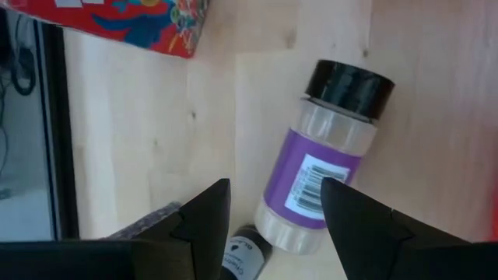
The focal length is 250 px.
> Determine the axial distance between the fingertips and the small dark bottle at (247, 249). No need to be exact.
4 cm
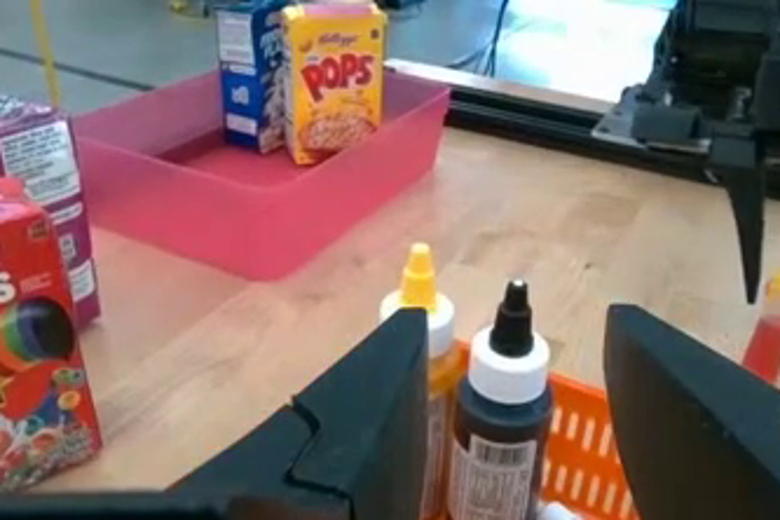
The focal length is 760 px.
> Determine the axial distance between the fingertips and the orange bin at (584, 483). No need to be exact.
16 cm
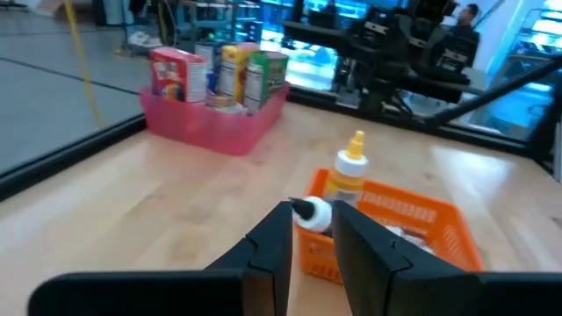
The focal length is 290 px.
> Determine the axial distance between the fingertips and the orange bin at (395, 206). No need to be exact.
18 cm
